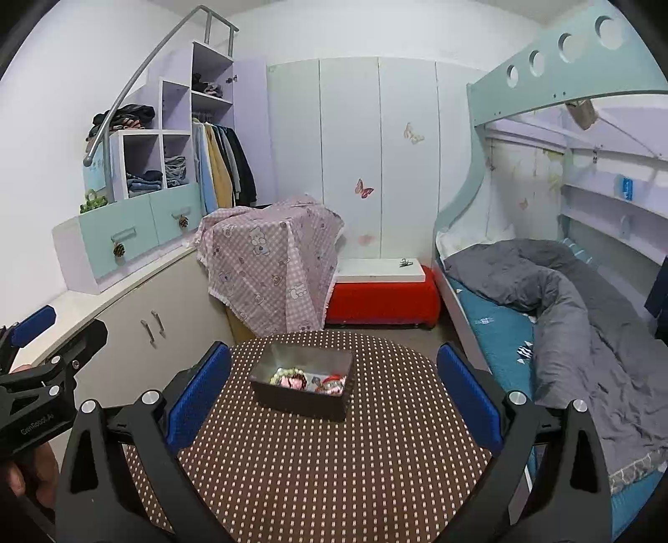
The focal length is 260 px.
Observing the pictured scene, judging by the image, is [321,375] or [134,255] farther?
[134,255]

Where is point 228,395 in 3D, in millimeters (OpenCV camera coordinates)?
(-180, 211, 384)

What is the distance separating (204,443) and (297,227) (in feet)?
3.20

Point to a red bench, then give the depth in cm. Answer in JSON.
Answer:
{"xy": [384, 298], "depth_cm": 154.6}

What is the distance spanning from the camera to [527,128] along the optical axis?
1.21m

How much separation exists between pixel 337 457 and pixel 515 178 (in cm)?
195.9

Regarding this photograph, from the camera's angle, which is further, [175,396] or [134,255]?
[134,255]

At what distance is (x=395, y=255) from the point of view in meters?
1.80

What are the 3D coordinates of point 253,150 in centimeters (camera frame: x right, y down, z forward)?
(-53.6, -82.9, 154.6)

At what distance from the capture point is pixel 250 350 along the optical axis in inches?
19.64

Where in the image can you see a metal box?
(305, 386)

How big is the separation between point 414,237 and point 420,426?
1562 millimetres

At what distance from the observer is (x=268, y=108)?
1478 mm

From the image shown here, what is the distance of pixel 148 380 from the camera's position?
732 mm

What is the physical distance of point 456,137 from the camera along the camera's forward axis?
140.8cm

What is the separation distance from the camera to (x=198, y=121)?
112.2 cm

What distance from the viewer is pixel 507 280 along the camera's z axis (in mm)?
1060

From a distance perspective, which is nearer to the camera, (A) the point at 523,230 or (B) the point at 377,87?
(B) the point at 377,87

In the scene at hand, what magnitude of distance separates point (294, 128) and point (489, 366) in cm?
172.9
